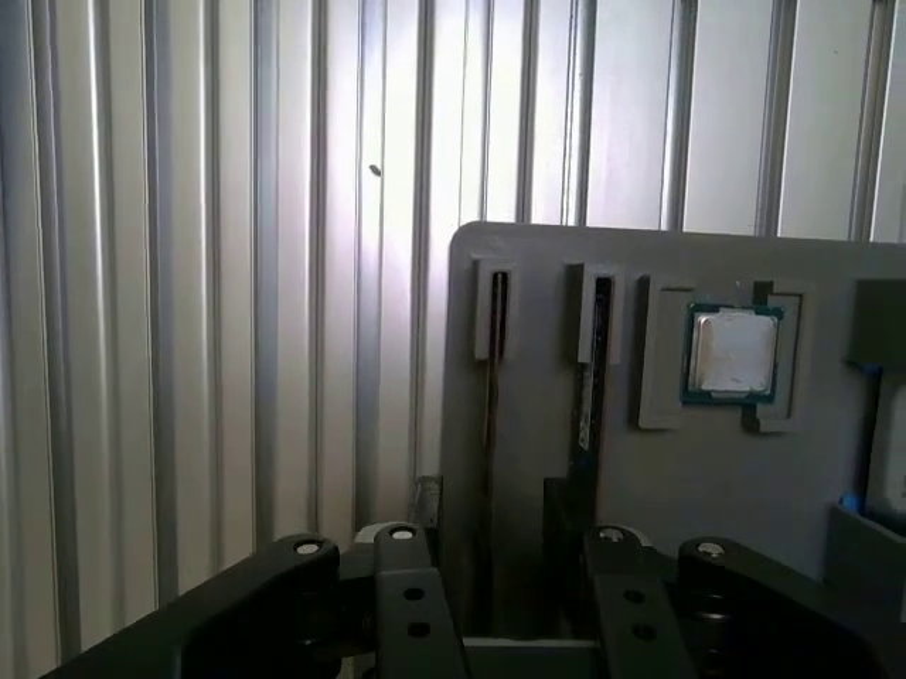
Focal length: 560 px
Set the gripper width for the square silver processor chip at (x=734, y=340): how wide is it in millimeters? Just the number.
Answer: 32
